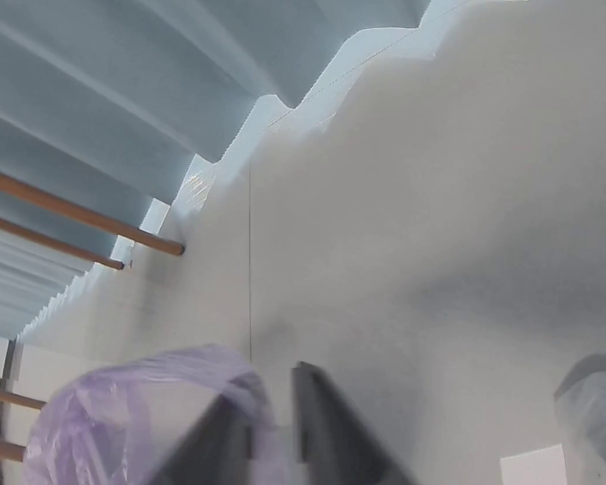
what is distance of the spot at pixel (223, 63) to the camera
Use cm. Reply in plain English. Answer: Roughly 43.4 centimeters.
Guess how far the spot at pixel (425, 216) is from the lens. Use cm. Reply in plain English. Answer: The camera is 29.7 centimeters from the spot at pixel (425, 216).
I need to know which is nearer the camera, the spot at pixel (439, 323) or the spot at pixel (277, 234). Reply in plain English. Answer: Going with the spot at pixel (439, 323).
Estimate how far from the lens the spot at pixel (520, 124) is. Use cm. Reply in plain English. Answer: Estimated at 25.3 centimeters.
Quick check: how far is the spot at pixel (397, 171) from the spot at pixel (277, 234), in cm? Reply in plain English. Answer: 18.6 centimeters
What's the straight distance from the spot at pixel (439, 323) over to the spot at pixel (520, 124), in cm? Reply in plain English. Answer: Roughly 21.3 centimeters.
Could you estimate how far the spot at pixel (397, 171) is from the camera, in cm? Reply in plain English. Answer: Looks like 33.4 centimeters.
